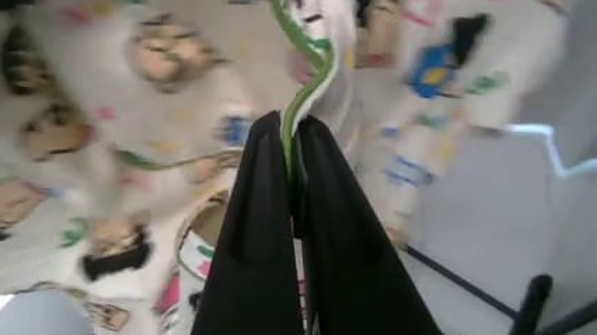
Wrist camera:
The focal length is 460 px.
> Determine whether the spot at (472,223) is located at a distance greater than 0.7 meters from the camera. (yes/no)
Yes
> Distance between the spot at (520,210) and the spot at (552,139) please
0.25 meters
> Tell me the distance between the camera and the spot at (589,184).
1.32 meters
